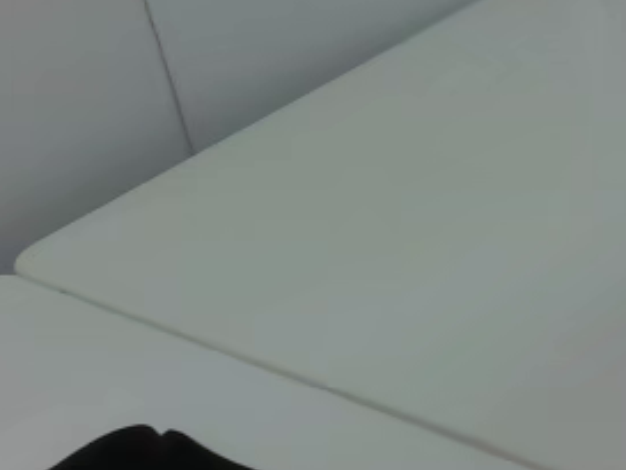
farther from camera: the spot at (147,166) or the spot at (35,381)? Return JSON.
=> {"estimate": "spot at (147,166)"}
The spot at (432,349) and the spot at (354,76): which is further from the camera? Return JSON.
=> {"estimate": "spot at (354,76)"}
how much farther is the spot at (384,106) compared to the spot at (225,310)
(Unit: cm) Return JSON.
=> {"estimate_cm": 21.7}
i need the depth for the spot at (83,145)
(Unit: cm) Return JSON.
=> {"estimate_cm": 95.5}
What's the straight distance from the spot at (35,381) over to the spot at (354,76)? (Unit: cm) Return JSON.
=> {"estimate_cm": 40.3}
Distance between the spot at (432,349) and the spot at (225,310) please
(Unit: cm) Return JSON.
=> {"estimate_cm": 13.8}
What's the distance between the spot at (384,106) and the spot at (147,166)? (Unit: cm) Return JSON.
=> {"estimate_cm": 17.6}
